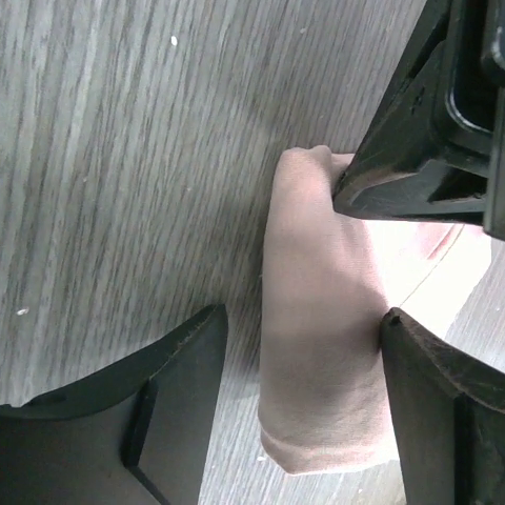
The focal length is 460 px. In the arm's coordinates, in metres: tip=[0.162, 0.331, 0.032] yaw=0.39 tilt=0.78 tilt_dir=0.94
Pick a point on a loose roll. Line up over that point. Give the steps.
Loose roll: at (321, 347)
Spot straight below the gripper: (299, 313)
Error right in the picture: about -0.002 m
Error up in the picture: about -0.006 m
Picture right, in the arm's axes = (cos(yaw), sin(yaw)) = (cos(0.39), sin(0.39)) = (0.925, 0.380)
Picture up, in the arm's axes = (-sin(yaw), cos(yaw)) = (-0.380, 0.925)
Move = error right * picture right + error up * picture up = -0.002 * (0.925, 0.380) + (-0.006) * (-0.380, 0.925) = (0.000, -0.006) m
Goal = tip + move = (0.162, 0.331) + (0.000, -0.006) = (0.162, 0.325) m
Distance to move = sqrt(0.000^2 + (-0.006)^2) = 0.006 m
Lined up already (within 0.02 m)? 0.006 < 0.02, so yes
